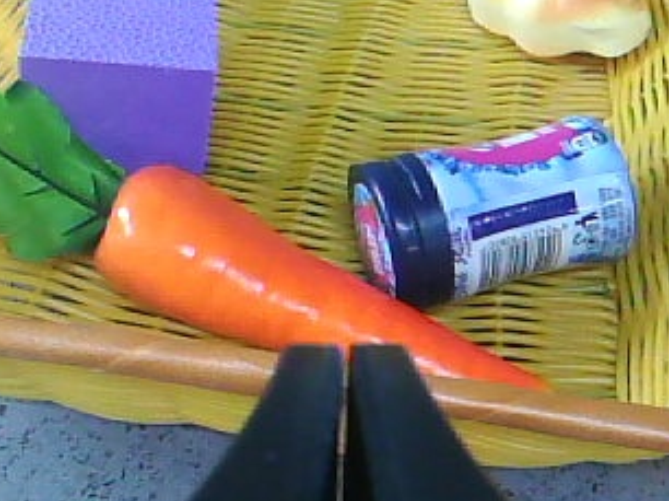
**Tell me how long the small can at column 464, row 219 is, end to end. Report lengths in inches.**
3.4 inches

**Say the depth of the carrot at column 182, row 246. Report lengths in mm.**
311 millimeters

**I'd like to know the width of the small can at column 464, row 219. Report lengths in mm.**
41 millimeters

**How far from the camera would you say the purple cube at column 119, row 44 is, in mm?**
339 millimeters

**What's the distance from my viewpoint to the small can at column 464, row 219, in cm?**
31.5 centimeters

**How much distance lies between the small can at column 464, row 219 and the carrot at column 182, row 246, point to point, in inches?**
3.2 inches

